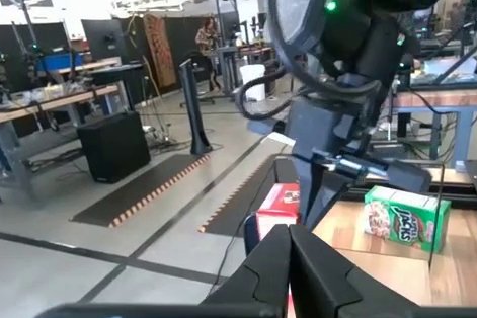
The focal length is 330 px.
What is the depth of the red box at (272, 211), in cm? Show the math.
Real size ≈ 4.2 cm
Edge pixels: (257, 211), (298, 211)
Apparent size = 298 - 257 = 41 px
Depth = focal length · real size / apparent size = 330 · 4.2 / 41 = 33.8 cm
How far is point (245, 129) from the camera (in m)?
4.42
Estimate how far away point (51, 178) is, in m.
3.56
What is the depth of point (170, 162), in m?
3.62
